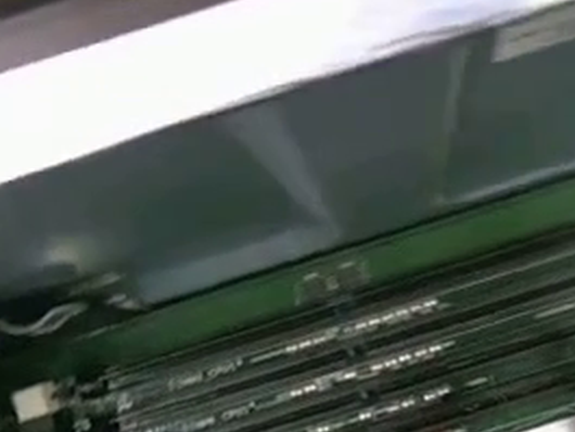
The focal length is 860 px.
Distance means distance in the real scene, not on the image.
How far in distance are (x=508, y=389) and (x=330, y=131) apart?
0.340 ft

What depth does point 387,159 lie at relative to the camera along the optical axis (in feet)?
0.444

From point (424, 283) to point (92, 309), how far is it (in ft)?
0.246

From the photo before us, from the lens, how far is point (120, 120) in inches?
2.21

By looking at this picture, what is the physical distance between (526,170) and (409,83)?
3.54 inches

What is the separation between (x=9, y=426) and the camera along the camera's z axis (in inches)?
8.18

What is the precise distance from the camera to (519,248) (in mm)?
194

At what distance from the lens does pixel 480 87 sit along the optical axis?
11.2 cm

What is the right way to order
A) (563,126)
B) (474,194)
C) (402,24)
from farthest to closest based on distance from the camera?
(474,194), (563,126), (402,24)

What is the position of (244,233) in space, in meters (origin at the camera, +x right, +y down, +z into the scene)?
(-0.008, 0.004, 0.166)

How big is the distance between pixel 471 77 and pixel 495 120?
0.093 ft

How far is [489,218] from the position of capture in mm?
198

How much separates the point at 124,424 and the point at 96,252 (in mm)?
65

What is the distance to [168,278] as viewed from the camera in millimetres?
192

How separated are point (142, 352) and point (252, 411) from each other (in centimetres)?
2.9

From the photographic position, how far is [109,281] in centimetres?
18.1

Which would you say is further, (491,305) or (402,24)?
(491,305)

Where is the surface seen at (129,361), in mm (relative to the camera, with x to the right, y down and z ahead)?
(-37, 34, 204)

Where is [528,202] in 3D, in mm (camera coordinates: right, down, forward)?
(56, -3, 197)

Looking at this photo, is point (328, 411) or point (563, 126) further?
point (328, 411)

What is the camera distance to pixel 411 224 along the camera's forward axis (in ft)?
0.655

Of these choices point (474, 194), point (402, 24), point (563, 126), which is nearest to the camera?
point (402, 24)
